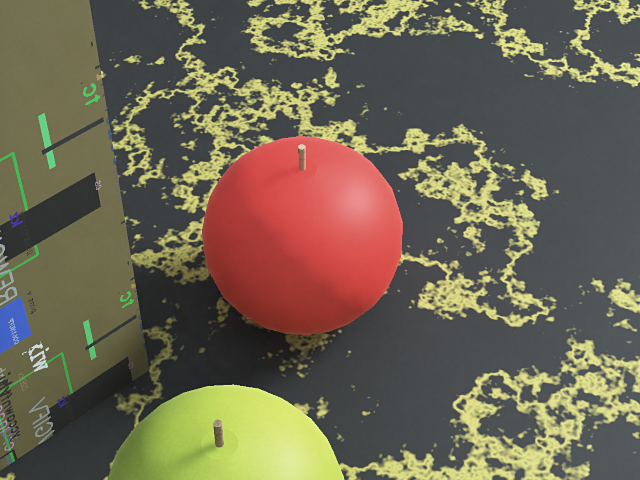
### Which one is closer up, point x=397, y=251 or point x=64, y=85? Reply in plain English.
It looks like point x=64, y=85 is nearer.

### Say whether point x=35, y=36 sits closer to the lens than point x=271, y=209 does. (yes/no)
yes

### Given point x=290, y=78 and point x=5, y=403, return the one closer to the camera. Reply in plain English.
I'd say point x=5, y=403.

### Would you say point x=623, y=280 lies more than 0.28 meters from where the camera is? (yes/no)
yes

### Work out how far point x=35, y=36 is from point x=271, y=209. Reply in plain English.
They're about 0.119 meters apart.

